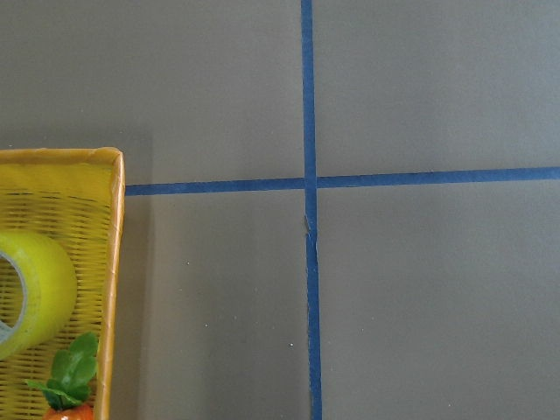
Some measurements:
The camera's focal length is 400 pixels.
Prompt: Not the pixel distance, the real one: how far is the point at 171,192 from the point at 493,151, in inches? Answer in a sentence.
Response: The distance from the point at 171,192 to the point at 493,151 is 11.3 inches.

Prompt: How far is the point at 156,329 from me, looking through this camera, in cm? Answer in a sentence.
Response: The camera is separated from the point at 156,329 by 36.7 centimetres.

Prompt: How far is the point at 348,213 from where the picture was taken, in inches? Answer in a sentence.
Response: Relative to the camera, the point at 348,213 sits at a depth of 14.0 inches.

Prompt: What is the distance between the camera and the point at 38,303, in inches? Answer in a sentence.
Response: The distance between the lens and the point at 38,303 is 12.9 inches.

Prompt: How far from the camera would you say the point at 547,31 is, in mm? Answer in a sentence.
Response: Along the camera's viewing axis, the point at 547,31 is 348 millimetres out.

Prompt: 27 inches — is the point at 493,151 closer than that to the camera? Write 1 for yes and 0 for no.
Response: 1

